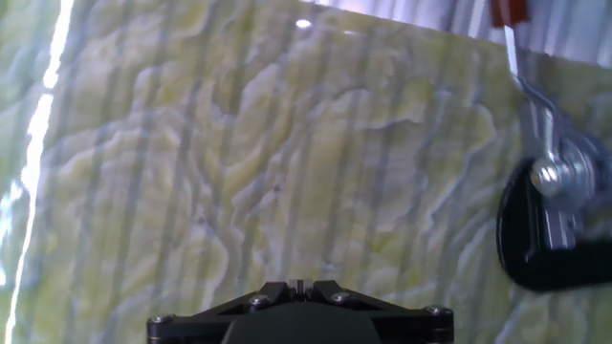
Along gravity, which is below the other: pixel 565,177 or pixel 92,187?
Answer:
Pixel 92,187.
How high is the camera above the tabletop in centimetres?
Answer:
Around 43.2 centimeters.
